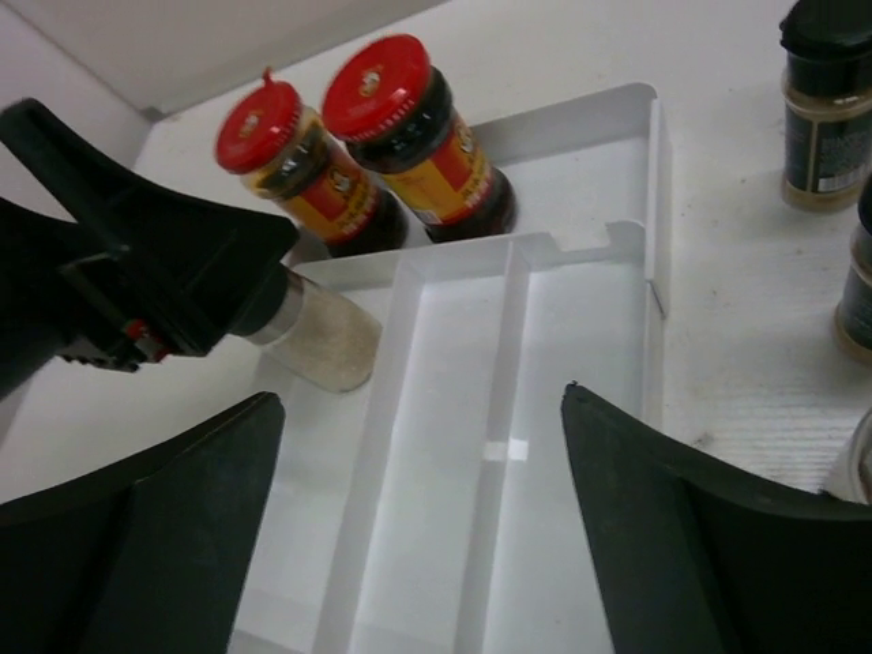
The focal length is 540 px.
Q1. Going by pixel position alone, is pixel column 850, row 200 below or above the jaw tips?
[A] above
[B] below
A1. [A] above

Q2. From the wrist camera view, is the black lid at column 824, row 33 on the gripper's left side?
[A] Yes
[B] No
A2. [B] No

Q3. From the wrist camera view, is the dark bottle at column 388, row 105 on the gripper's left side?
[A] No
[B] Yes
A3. [B] Yes

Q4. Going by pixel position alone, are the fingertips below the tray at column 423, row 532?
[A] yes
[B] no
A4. [B] no

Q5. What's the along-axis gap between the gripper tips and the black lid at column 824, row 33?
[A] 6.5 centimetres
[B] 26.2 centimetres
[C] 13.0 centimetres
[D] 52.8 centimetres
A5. [C] 13.0 centimetres

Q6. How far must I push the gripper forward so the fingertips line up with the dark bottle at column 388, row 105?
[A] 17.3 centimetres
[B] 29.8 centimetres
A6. [A] 17.3 centimetres

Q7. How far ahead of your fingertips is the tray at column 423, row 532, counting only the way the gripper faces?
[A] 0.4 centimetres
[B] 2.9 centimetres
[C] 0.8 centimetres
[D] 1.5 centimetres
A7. [B] 2.9 centimetres

